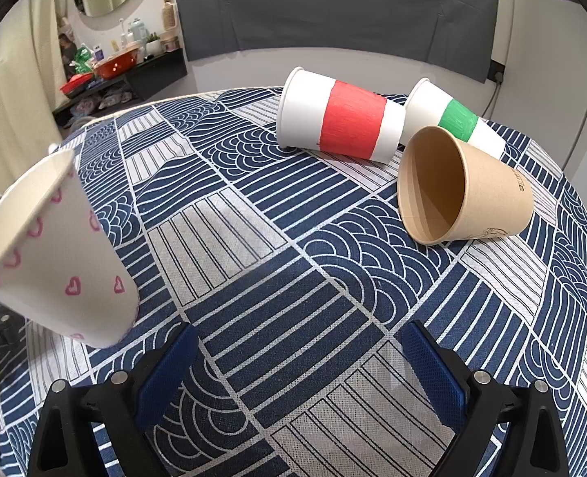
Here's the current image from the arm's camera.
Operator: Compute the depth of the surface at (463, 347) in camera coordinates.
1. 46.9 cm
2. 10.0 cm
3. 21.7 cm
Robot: 2
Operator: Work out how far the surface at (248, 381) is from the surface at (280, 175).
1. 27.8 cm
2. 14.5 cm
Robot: 2
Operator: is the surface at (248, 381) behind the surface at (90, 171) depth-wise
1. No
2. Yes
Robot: 1
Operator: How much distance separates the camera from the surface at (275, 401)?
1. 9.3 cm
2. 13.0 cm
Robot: 1
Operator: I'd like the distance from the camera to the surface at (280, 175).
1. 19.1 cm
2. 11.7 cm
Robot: 1
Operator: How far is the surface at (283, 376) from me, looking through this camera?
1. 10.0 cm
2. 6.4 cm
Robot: 1
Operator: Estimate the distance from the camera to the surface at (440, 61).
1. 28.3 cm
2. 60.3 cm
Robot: 2
